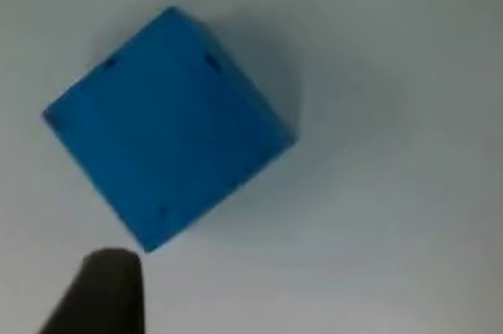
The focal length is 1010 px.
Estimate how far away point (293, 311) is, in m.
0.308
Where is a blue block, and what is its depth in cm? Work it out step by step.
Location: (167, 128)
Endpoints: (109, 58), (223, 197)
Apparent size = sqrt((223 - 109)**2 + (197 - 58)**2) = 180 px
Real size ~ 5.0 cm
Depth = focal length * real size / apparent size = 1010 * 5.0 / 180 = 28.1 cm
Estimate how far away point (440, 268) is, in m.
0.301
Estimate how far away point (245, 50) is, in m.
0.319
